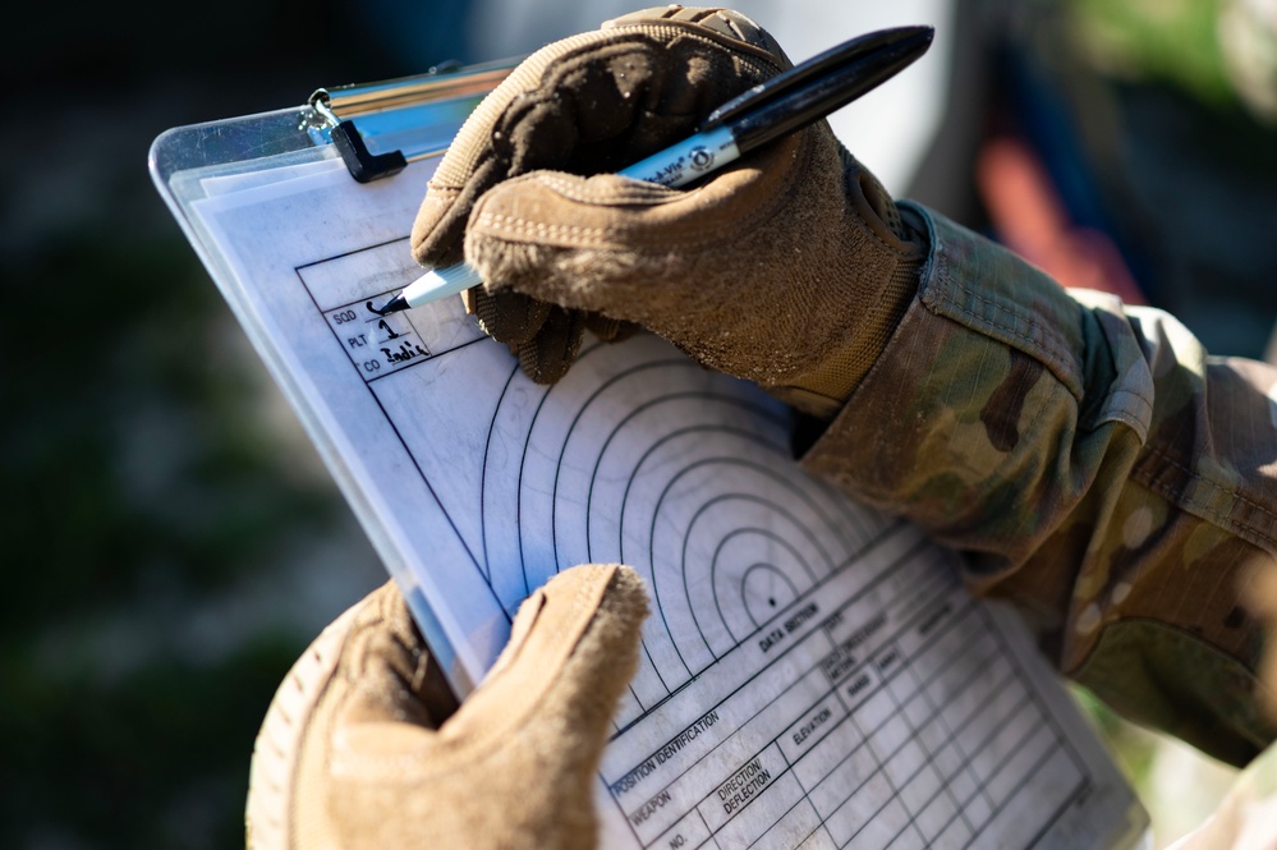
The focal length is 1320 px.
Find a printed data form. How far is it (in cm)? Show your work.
Pixel: (716, 543)
Opposite edges: (192, 205), (1131, 844)
Span in pixels = √((1131 - 192)² + (844 - 205)²) = 1136 px
True span ≈ 28.5 cm
Depth = focal length · true span / span in pixels = 1320 · 28.5 / 1136 = 33.1 cm
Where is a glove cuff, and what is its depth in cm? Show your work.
Pixel: (873, 307)
Opposite edges: (825, 417), (896, 207)
Span in pixels = √((896 - 825)² + (417 - 207)²) = 222 px
True span ≈ 5.5 cm
Depth = focal length · true span / span in pixels = 1320 · 5.5 / 222 = 32.7 cm
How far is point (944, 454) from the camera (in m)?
0.339
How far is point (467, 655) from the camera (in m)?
0.285
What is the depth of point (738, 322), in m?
0.306
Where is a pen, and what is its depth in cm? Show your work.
Pixel: (742, 127)
Opposite edges: (377, 311), (933, 31)
Span in pixels = √((933 - 377)² + (311 - 31)²) = 623 px
True span ≈ 14.2 cm
Depth = focal length · true span / span in pixels = 1320 · 14.2 / 623 = 30.1 cm
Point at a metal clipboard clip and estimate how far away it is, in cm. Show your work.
Pixel: (396, 115)
Opposite edges: (315, 141), (517, 64)
Span in pixels = √((517 - 315)² + (141 - 64)²) = 216 px
True span ≈ 5.7 cm
Depth = focal length · true span / span in pixels = 1320 · 5.7 / 216 = 34.8 cm
